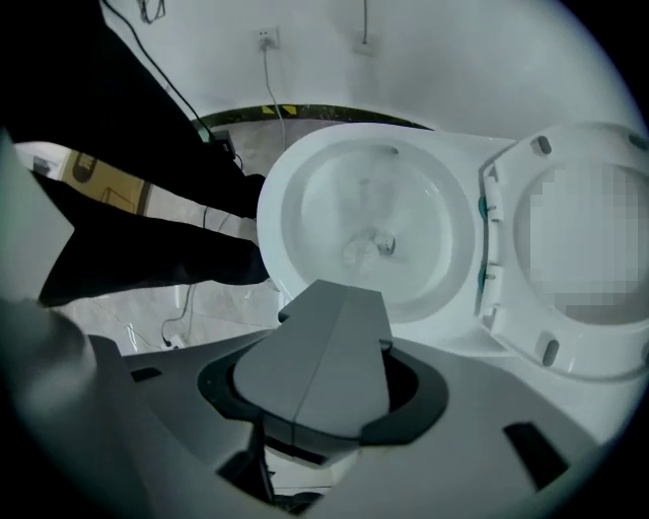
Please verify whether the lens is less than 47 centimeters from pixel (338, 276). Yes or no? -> yes
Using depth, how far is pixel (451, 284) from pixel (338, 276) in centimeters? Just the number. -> 22.9
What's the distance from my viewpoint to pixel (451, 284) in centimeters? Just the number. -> 24.3
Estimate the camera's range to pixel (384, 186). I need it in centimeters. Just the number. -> 32.1
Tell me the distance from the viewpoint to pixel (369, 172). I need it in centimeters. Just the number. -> 29.8
